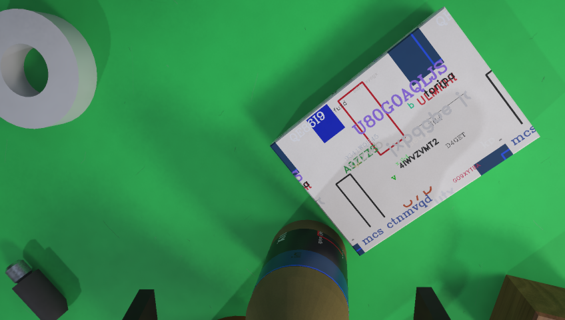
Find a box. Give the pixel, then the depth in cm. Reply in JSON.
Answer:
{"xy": [404, 133], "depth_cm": 22.1}

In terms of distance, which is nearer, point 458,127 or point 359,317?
point 458,127

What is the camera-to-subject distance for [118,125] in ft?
0.877

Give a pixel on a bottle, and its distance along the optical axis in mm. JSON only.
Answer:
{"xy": [302, 276], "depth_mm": 194}

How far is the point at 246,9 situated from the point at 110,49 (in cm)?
9.1

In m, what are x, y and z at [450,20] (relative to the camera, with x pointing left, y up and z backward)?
(-0.085, 0.071, -0.206)

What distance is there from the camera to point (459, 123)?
0.710ft

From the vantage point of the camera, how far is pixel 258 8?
238 millimetres

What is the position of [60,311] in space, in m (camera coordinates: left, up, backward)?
(0.160, -0.110, -0.292)

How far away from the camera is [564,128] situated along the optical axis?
23.0cm

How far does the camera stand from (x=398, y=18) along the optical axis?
0.752 ft

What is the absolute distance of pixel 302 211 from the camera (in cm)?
26.3

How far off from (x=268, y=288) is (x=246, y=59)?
0.441ft

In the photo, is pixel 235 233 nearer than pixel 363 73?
No

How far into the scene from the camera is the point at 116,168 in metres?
0.275

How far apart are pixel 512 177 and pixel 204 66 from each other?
19.8 cm

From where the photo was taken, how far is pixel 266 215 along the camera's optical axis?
0.267 meters

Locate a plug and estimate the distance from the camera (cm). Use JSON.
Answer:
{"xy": [36, 291], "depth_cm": 28.6}

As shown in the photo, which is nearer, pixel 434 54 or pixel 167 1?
pixel 434 54

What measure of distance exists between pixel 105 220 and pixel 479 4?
0.898 feet
